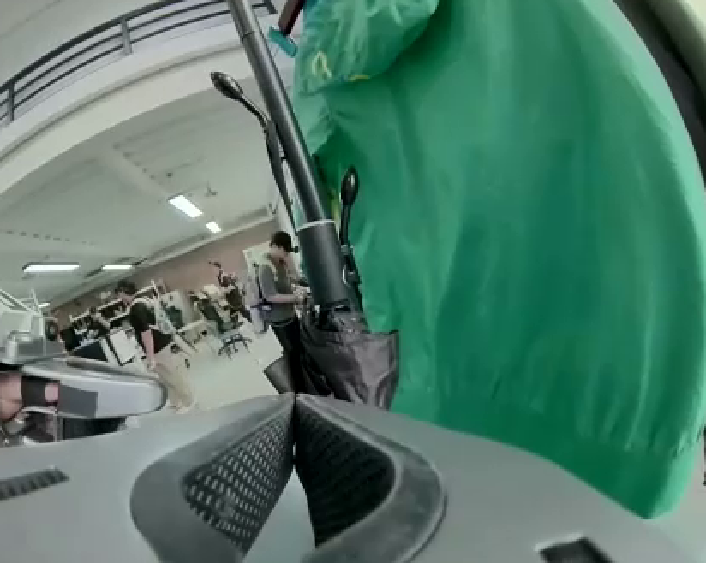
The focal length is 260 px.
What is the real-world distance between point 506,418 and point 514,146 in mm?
275

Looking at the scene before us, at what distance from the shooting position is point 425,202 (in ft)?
0.910

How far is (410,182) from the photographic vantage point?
28.6cm

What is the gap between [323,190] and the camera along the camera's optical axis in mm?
228

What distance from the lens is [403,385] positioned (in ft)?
1.256

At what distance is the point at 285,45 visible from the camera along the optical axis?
11.90 inches

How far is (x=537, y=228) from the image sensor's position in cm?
18.8

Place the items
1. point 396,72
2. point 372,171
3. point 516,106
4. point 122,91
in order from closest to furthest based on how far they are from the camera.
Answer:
point 516,106
point 396,72
point 372,171
point 122,91

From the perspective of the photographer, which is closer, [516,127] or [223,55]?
[516,127]

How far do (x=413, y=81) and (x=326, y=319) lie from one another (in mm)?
245

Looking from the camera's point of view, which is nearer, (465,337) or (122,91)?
(465,337)

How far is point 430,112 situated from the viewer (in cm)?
22.5

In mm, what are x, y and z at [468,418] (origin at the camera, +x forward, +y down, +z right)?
(307, 173, 152)

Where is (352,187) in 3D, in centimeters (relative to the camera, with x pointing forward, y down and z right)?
(24.1, -9.0, 0.1)

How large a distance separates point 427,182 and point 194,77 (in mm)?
2130

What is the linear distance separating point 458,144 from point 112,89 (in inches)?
94.33

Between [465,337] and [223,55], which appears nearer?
[465,337]

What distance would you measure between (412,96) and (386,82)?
0.043 meters

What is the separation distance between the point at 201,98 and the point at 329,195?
1.974m

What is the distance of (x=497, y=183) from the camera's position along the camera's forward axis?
201mm

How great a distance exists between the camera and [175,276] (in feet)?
11.830

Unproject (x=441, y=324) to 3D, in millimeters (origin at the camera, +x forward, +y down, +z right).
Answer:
(304, 50, 104)

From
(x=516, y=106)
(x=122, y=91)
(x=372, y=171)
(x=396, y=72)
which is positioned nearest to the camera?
(x=516, y=106)
